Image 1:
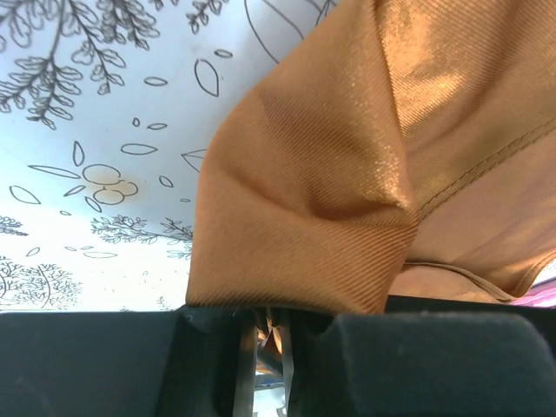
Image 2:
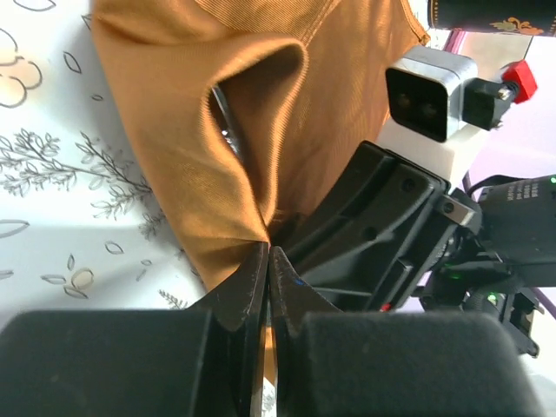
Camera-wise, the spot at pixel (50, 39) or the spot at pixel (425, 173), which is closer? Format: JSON {"result": "spot at pixel (50, 39)"}
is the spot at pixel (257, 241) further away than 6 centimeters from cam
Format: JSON {"result": true}
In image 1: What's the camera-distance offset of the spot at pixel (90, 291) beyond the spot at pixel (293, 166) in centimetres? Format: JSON {"result_cm": 6.8}
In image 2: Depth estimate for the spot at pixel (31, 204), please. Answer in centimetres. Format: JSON {"result_cm": 9.4}
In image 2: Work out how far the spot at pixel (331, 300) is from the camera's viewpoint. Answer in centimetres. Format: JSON {"result_cm": 20.7}
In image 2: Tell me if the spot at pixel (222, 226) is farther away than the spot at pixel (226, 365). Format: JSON {"result": true}
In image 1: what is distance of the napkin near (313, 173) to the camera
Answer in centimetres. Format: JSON {"result_cm": 8.1}
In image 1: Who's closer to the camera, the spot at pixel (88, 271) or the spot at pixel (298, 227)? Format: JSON {"result": "spot at pixel (298, 227)"}
